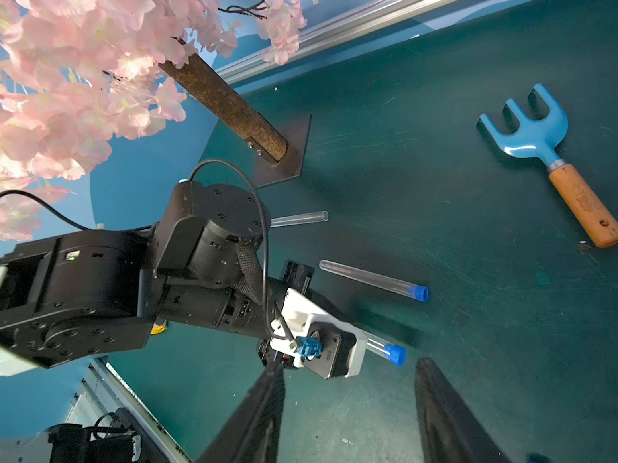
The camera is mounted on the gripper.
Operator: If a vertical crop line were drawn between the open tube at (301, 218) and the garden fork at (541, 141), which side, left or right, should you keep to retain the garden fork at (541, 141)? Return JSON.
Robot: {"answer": "right"}
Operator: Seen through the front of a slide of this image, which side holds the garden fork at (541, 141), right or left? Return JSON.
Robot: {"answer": "right"}
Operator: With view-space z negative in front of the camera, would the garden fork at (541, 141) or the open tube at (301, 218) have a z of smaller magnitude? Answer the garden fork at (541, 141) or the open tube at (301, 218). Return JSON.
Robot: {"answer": "the garden fork"}
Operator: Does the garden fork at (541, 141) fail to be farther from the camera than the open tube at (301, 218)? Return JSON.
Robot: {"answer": "yes"}
